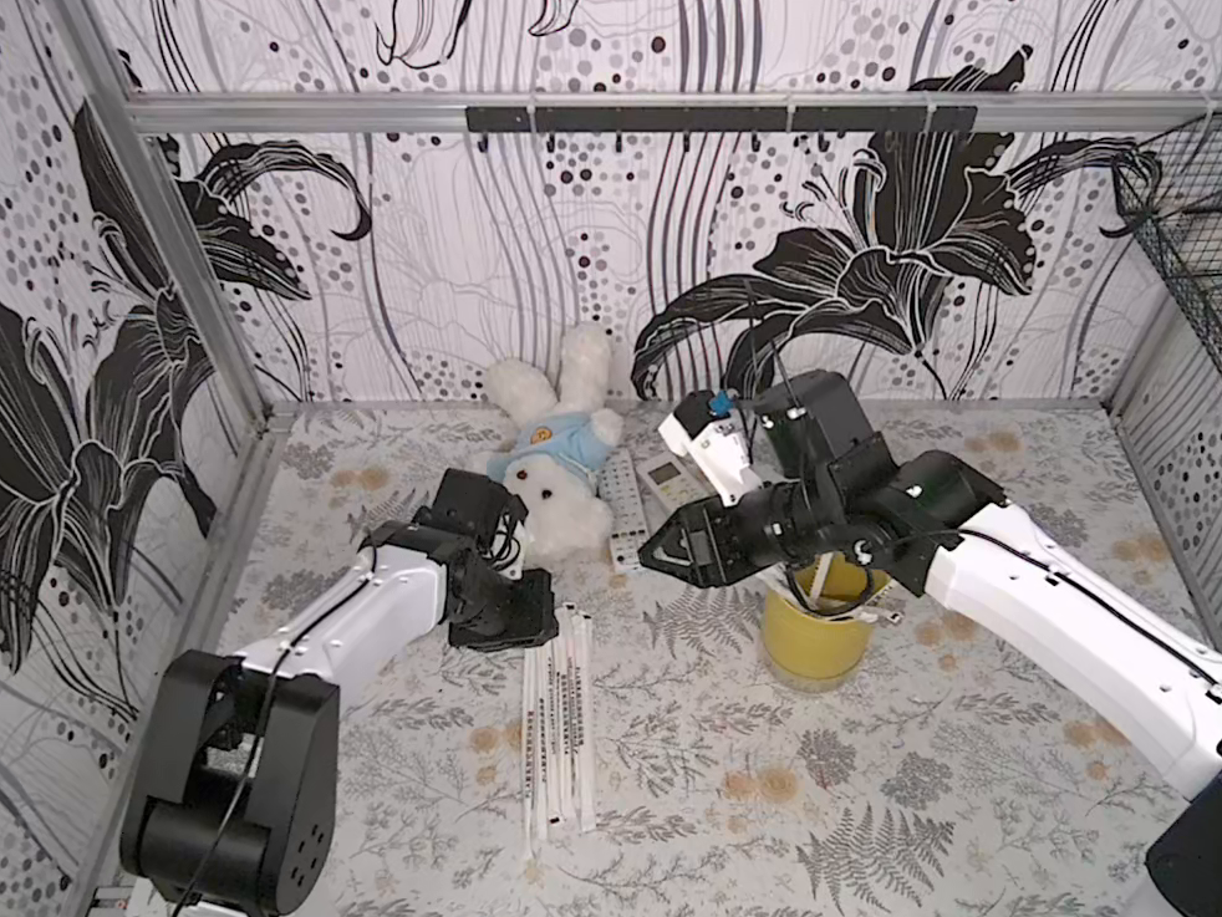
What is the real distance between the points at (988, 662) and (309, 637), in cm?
73.7
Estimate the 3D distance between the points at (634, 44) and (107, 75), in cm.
51.6
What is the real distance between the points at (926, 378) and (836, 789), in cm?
60.6
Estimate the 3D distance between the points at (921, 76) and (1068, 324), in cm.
42.4
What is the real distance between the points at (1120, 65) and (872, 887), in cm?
85.2
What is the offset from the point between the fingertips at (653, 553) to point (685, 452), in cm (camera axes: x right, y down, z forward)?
2.3, -8.3, -6.0
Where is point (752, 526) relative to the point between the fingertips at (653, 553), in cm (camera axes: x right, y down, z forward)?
7.1, -2.6, -9.8
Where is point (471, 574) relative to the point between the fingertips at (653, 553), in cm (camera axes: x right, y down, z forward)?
-14.5, 1.3, -5.0
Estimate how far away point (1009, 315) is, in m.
1.18
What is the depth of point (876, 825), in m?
0.88
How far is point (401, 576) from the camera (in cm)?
63.2
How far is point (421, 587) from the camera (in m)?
0.65
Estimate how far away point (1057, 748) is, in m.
0.93
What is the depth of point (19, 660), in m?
0.82
